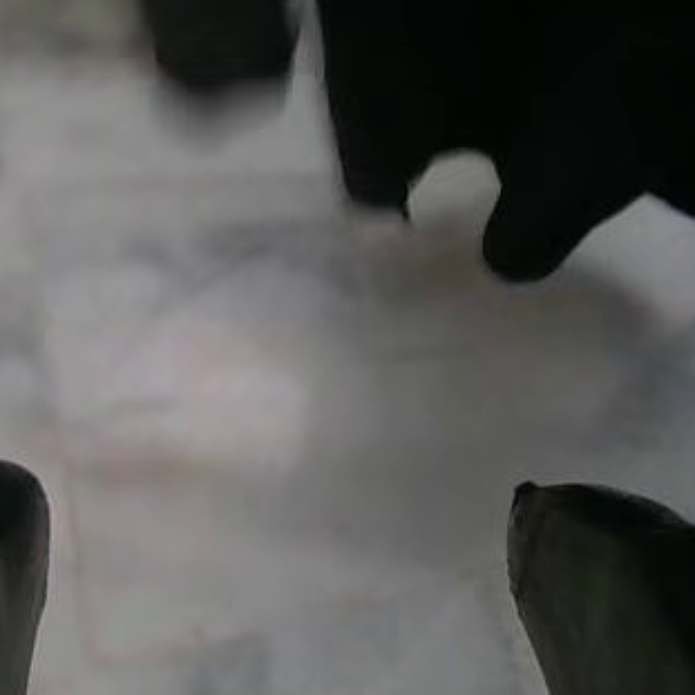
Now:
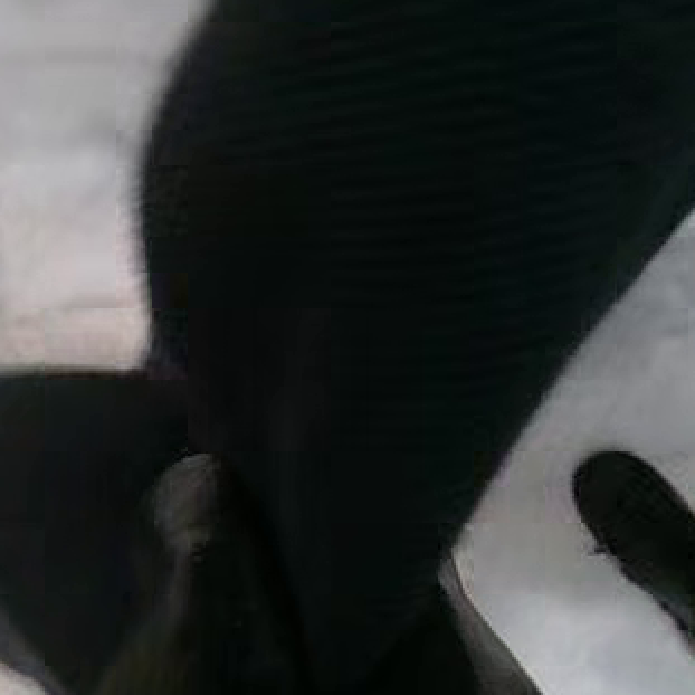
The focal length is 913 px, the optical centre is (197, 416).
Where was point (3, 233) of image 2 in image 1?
[54, 345]
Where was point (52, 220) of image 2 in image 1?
[100, 330]
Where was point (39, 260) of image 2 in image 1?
[88, 368]
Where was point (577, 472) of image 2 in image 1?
hidden
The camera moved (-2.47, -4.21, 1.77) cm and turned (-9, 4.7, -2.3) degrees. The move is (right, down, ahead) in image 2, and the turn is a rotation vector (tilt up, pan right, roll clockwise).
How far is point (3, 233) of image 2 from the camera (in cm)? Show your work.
Same point in image 1: (54, 345)
Lens distortion: small
With the camera's turn undone = (54, 345) rotated by (9, -4.7, 2.3) degrees = (-23, 188)
Shift in y = 188 - 233 = -45 px
Pixels from centre = 188 - 416 = -228 px
Depth = (focal length * move down - pixels from centre * move ahead) / shift = (913 * (-4.21) - (-228) * 1.77) / (-45) = (-3843.73 - (-403.56)) / (-45) = -3440.17 / (-45) = 76.4 cm
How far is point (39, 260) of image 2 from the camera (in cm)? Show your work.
Same point in image 1: (88, 368)
Lens distortion: small
With the camera's turn undone = (88, 368) rotated by (9, -4.7, 2.3) degrees = (13, 214)
Shift in y = 214 - 260 = -46 px
Pixels from centre = 214 - 416 = -202 px
Depth = (focal length * move down - pixels from centre * move ahead) / shift = (913 * (-4.21) - (-202) * 1.77) / (-46) = (-3843.73 - (-357.54)) / (-46) = -3486.19 / (-46) = 75.8 cm
